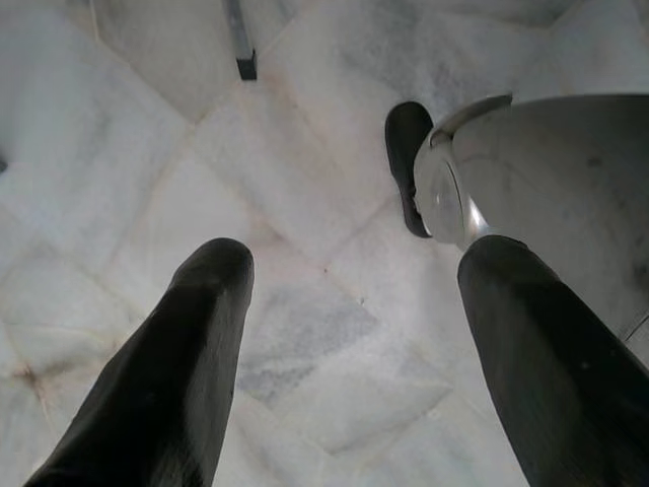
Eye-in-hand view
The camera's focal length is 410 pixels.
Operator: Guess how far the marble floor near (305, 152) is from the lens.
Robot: About 56.9 cm
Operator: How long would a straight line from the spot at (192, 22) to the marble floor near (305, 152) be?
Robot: About 22.0 cm
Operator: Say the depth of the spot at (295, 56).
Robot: About 53.5 cm
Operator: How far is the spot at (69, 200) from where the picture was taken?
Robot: About 59.0 cm
